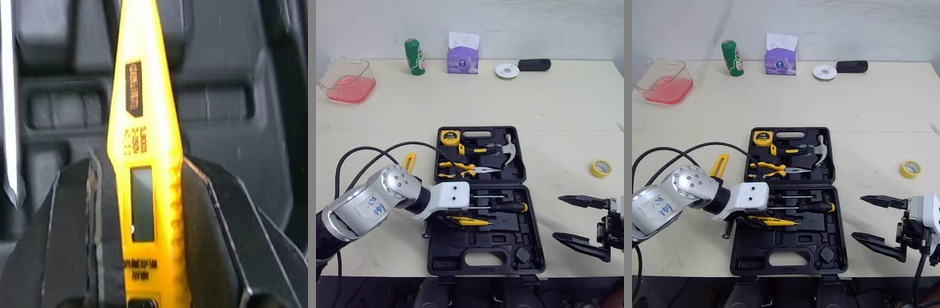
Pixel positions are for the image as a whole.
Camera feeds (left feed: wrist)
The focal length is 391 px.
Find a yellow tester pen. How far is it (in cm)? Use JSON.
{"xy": [137, 89], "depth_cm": 10.0}
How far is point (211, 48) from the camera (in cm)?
12.7
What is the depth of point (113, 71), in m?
0.118
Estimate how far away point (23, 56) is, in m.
0.112
